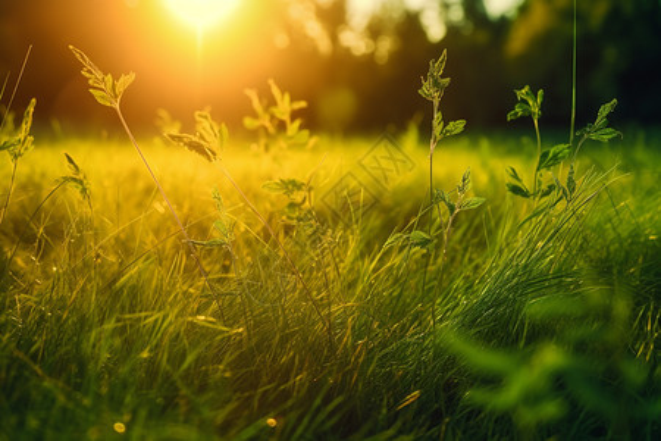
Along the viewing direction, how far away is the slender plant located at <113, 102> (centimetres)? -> Depth: 79.6 centimetres.
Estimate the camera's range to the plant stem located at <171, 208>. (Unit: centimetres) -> The plant stem located at <171, 208> sits about 72.6 centimetres away.
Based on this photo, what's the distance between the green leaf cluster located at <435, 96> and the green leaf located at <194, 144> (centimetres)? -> That's roughly 20.8 centimetres.
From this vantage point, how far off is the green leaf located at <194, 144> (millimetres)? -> The green leaf located at <194, 144> sits about 793 millimetres away.
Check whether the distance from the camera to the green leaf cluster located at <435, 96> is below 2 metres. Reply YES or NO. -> YES
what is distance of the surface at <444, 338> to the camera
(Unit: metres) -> 0.820 metres or so.
